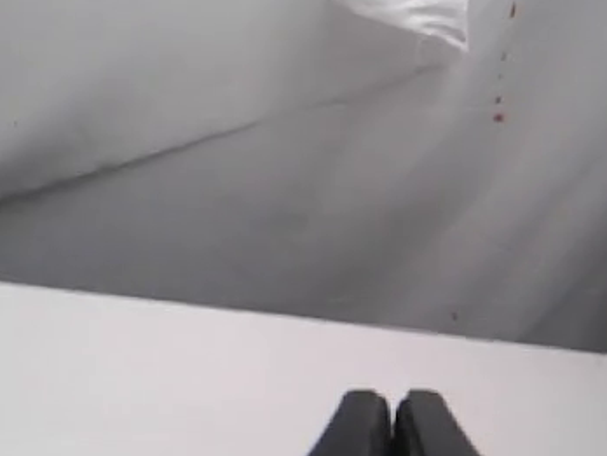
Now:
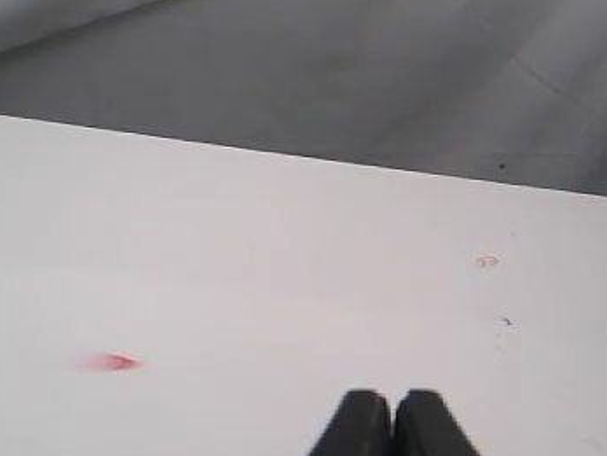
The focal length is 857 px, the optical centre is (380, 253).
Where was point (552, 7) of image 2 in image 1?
[493, 171]
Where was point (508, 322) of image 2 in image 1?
out of view
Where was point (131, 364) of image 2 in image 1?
out of view
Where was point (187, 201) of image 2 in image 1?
[141, 361]
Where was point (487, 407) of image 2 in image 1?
out of view
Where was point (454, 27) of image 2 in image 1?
[403, 188]
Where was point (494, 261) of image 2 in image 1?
hidden
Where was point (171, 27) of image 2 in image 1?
[130, 189]
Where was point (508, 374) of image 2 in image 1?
out of view
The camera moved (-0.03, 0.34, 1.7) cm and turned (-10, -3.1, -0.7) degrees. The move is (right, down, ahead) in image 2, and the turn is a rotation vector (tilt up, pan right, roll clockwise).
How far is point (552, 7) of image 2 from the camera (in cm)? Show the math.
Same point in image 1: (493, 171)
Lens distortion: small
Corrected for the turn = (493, 171) rotated by (10, 3.1, 0.7) degrees = (547, 16)
Shift in y = 16 - 7 = 9 px, too small to triangulate
Depth ~ 90.9 cm
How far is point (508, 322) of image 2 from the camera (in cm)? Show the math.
Same point in image 1: out of view, so can't triangulate
Depth ~ 52.1 cm
